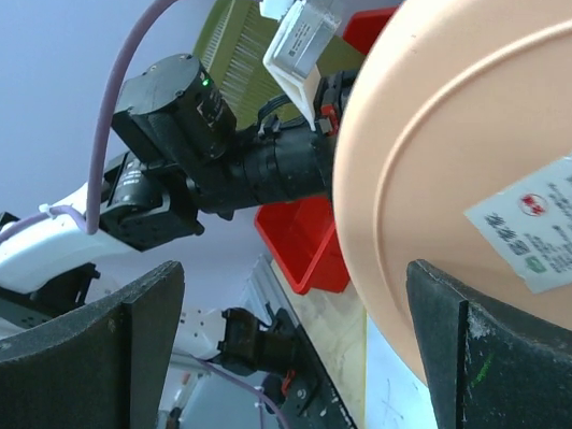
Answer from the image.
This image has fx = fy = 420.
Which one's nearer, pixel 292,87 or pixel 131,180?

pixel 292,87

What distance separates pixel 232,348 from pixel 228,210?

13.6 inches

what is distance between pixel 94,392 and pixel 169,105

7.6 inches

